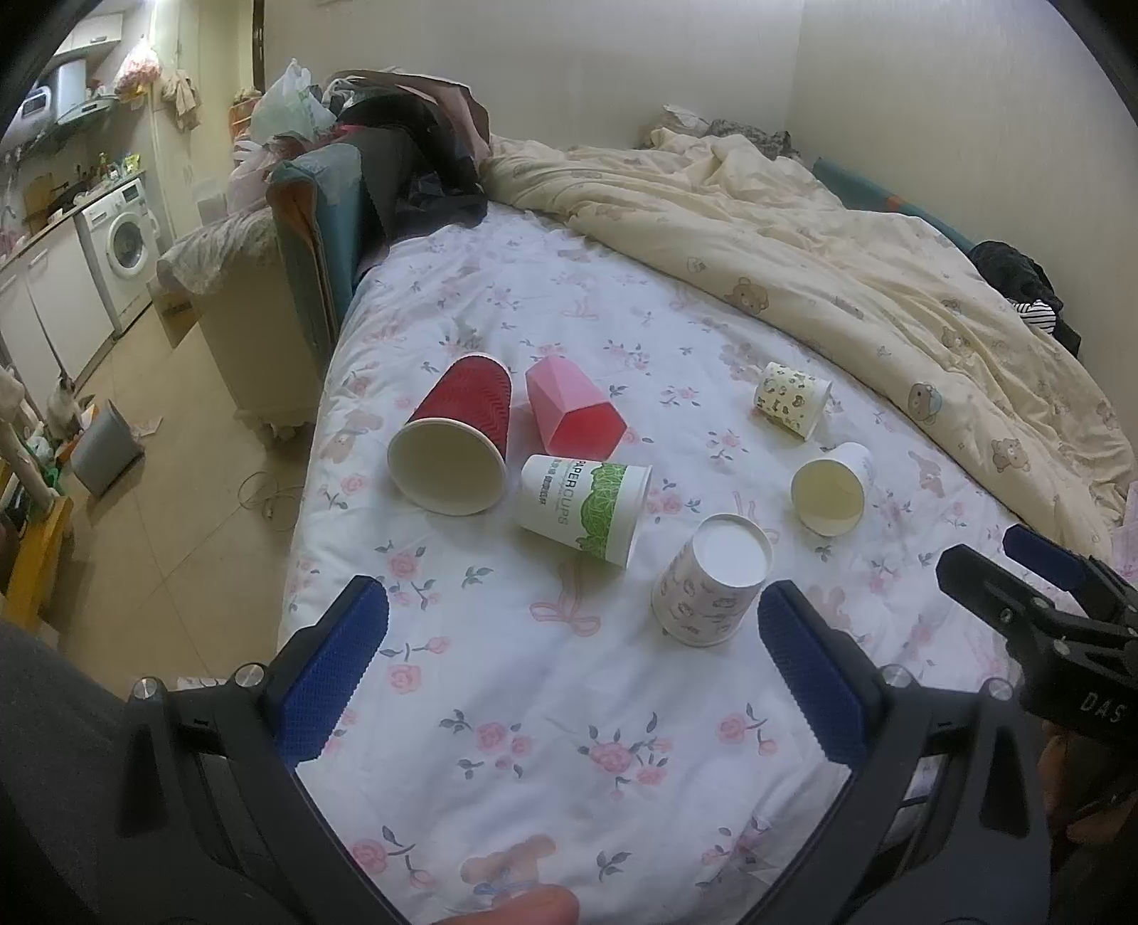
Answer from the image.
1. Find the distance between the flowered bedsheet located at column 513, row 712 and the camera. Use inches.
Looks like 8.7in.
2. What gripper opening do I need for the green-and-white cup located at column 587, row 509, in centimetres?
Around 7.9cm across.
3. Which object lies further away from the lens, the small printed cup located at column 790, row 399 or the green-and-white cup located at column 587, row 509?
The small printed cup, by depth.
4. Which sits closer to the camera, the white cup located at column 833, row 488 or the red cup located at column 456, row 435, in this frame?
The red cup, I think.
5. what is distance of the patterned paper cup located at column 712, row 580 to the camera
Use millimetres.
Approximately 229mm.
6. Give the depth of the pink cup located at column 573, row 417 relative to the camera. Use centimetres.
It's about 32.5cm away.
